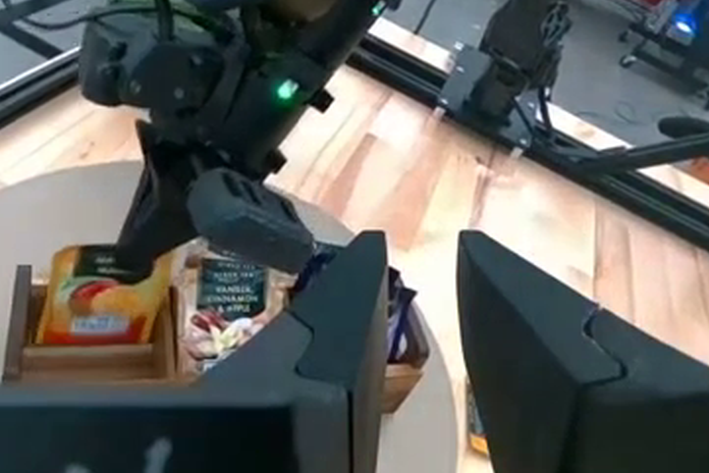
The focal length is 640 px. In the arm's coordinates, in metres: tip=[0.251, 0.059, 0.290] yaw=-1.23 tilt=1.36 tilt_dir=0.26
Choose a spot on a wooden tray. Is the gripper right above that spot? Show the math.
Wooden tray: pixel (140, 364)
Going straight down, the gripper lands: below the image
Offset right in the image ≈ -0.051 m
Offset up in the image ≈ 0.172 m
Image right, in the arm's axes = (cos(yaw), sin(yaw)) = (cos(-1.23), sin(-1.23)) = (0.334, -0.942)
Image up, in the arm's axes = (-sin(yaw), cos(yaw)) = (0.942, 0.334)
Move = offset right × image right + offset up × image up = -0.051 × (0.334, -0.942) + 0.172 × (0.942, 0.334) = (0.145, 0.105) m
Target = tip + move = (0.251, 0.059) + (0.145, 0.105) = (0.396, 0.164) m
Distance to move = √(0.145² + 0.105²) = 0.179 m
Lined up (within 0.02 m)? 0.179 ≥ 0.02, so no
